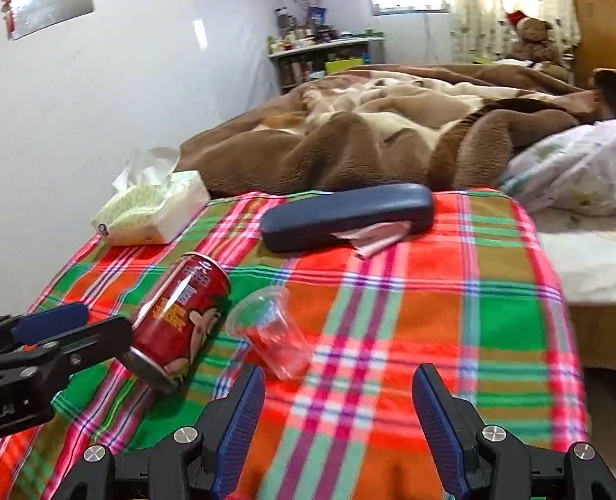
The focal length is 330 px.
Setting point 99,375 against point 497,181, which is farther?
point 497,181

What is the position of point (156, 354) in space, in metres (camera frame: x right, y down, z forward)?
(-0.087, 0.055, 0.162)

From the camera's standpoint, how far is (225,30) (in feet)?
5.236

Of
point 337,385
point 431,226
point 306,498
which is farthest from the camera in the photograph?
point 431,226

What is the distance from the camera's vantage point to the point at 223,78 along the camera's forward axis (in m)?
1.653

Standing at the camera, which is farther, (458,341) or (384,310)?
(384,310)

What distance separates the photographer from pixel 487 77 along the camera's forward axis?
102.0cm

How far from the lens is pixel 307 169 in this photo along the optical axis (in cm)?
45.9

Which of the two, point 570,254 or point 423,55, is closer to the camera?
point 570,254

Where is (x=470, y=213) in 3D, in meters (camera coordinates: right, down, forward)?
(0.143, -0.036, 0.263)

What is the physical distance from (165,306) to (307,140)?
0.369 metres

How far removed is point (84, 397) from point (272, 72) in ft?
7.670

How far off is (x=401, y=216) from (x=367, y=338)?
0.109m

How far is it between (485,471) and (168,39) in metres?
1.781

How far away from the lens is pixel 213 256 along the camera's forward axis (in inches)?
11.64

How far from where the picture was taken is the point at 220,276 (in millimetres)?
217

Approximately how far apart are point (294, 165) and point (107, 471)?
17.48 inches

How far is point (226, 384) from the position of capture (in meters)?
0.179

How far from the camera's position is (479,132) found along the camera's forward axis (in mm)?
390

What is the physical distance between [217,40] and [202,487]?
6.670 feet

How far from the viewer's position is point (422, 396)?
0.096m

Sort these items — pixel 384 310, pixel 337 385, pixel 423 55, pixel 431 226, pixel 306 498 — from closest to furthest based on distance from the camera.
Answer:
pixel 306 498
pixel 337 385
pixel 384 310
pixel 431 226
pixel 423 55

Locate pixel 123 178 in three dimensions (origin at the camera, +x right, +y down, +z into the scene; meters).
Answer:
(-0.254, -0.106, 0.392)
